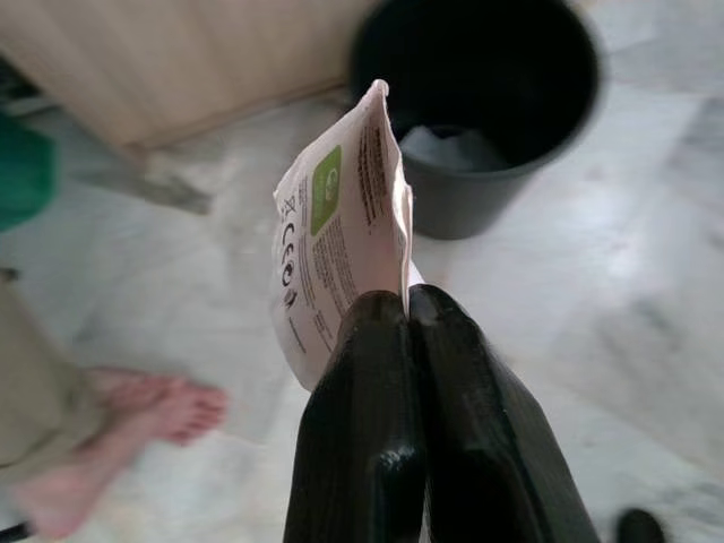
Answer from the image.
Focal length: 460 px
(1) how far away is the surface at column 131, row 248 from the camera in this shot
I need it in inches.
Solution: 32.4 inches or so.
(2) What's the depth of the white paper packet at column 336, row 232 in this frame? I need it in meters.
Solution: It's about 0.143 meters away.
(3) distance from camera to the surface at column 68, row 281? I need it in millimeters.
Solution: The depth is 821 millimeters.
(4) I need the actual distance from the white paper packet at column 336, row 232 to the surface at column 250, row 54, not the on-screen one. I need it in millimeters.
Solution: 680 millimeters or so.
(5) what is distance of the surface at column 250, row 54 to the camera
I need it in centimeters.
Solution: Depth: 71.5 centimeters.
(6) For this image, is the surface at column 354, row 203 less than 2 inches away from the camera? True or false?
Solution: False
